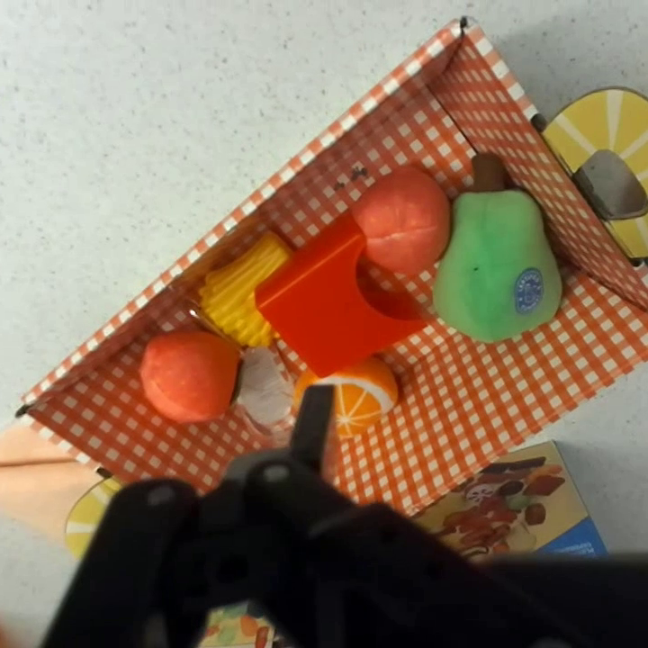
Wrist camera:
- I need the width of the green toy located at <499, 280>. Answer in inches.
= 2
